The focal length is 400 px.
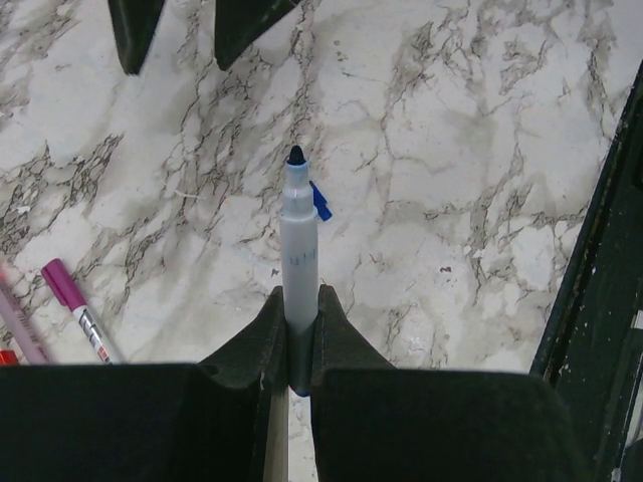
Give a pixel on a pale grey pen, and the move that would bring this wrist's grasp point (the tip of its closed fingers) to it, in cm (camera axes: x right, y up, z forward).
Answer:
[299, 241], offset (0.1, 2.0, -5.8)

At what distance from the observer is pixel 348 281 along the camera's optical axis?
30.6 centimetres

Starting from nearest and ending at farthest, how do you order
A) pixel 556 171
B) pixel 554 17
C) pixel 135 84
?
pixel 135 84 → pixel 556 171 → pixel 554 17

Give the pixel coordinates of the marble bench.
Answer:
(483, 151)

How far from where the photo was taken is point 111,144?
0.32 meters

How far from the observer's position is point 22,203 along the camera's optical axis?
295mm

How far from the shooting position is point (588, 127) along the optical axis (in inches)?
14.65

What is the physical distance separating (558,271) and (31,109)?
45.3 cm

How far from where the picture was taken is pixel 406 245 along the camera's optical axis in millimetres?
320

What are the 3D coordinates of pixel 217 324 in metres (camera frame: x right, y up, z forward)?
(-0.078, -0.058, 0.287)

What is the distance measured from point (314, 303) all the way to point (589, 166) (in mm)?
365

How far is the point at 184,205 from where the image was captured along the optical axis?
1.010 ft

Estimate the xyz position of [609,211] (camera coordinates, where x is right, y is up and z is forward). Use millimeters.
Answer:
(256, 31, 350)

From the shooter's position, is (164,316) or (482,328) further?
(482,328)

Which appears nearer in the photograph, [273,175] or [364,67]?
[273,175]

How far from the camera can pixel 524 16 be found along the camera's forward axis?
1.314 ft

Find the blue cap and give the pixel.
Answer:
(322, 201)

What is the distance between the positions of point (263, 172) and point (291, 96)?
3.02 inches

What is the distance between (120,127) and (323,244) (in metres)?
0.19

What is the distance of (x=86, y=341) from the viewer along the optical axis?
0.28 m
